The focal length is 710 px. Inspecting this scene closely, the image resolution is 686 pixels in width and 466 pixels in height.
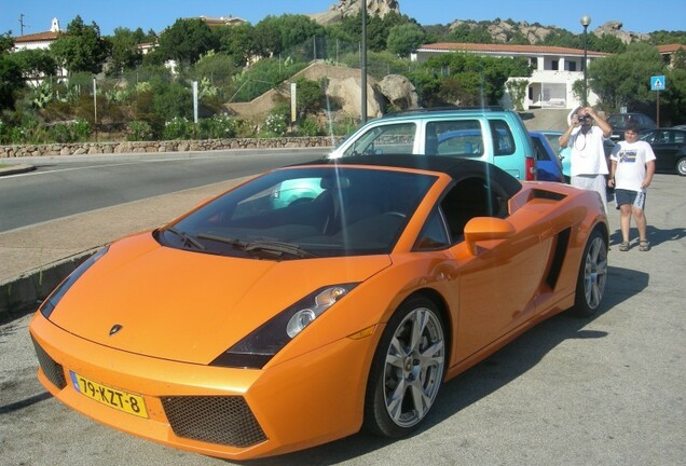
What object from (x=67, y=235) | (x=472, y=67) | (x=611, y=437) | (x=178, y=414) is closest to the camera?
(x=178, y=414)

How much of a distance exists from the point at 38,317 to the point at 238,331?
129cm

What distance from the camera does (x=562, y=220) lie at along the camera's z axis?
500 cm

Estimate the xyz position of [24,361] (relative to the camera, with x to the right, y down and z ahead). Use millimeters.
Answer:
(-2124, 859, 4707)

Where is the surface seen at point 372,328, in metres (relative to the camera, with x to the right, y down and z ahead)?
(0.13, 0.43, 3.15)

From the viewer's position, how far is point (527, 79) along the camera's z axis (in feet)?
243

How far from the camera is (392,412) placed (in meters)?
3.35

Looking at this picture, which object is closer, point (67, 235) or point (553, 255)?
point (553, 255)

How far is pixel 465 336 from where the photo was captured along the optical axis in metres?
3.89

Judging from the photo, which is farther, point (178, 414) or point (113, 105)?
point (113, 105)

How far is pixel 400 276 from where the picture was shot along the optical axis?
133 inches

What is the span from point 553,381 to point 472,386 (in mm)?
515

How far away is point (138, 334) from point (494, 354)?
2555mm

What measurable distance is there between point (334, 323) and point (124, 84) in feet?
117

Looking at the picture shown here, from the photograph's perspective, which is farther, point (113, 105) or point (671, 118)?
point (671, 118)

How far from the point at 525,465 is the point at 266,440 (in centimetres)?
122

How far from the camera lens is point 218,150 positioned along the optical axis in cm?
2961

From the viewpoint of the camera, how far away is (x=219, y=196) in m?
4.73

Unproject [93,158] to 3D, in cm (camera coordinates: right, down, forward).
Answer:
(-929, -279, 2628)

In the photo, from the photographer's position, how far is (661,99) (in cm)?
6197

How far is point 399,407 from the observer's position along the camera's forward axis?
11.1 feet

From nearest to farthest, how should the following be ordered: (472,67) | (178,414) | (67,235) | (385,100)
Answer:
(178,414), (67,235), (385,100), (472,67)

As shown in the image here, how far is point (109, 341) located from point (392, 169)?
202 centimetres
